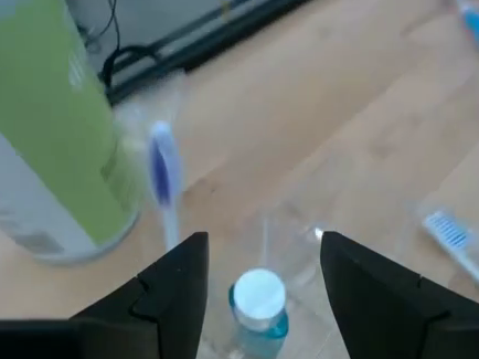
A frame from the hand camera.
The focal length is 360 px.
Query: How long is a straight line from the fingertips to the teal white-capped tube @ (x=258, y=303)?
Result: Close to 58 mm.
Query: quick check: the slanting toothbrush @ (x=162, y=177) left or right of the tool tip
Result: Pretty sure it's left.
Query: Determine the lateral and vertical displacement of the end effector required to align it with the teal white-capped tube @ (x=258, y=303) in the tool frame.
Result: Shift 2 mm to the right and 48 mm down.
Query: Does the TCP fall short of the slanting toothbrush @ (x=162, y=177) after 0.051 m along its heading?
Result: no
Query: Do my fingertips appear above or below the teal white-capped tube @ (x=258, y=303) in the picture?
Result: The fingertips appear above the teal white-capped tube @ (x=258, y=303) in the picture.
